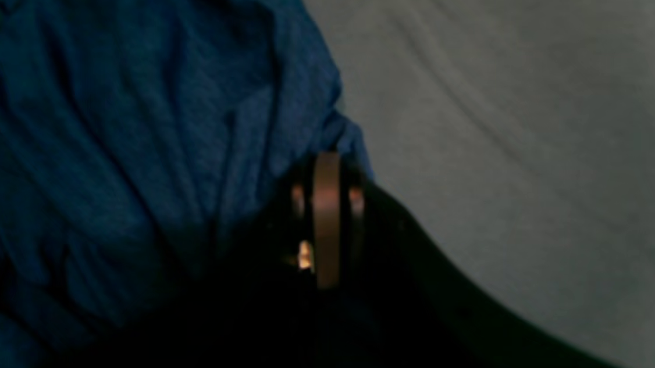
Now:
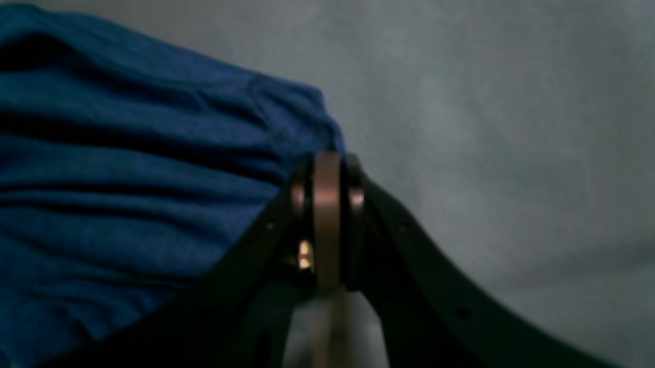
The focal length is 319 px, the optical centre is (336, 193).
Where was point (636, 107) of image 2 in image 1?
out of view
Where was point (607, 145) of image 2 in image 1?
out of view
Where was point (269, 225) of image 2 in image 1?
on the gripper
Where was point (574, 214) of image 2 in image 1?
out of view
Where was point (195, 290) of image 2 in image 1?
on the gripper
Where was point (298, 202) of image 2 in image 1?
on the gripper
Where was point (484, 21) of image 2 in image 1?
out of view
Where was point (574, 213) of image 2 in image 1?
out of view
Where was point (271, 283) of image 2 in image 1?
on the gripper
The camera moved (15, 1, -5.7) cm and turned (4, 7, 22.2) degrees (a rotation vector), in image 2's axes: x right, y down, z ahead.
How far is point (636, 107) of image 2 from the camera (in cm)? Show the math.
Same point in image 1: out of view, so can't triangulate
Estimated depth ≈ 10.7 cm
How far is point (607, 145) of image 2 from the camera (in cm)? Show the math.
Same point in image 1: out of view, so can't triangulate
Estimated depth ≈ 11.0 cm
